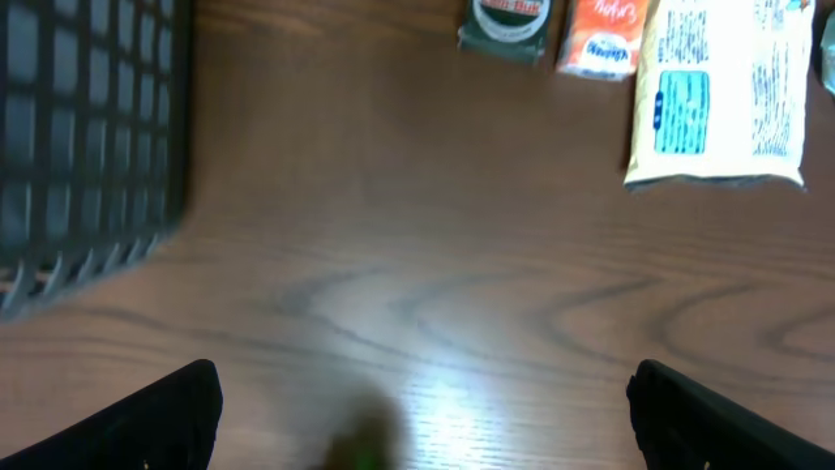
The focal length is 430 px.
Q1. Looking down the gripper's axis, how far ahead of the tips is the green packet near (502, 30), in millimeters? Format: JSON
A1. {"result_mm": 269}

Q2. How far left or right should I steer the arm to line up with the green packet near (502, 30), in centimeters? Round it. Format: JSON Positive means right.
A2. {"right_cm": 6}

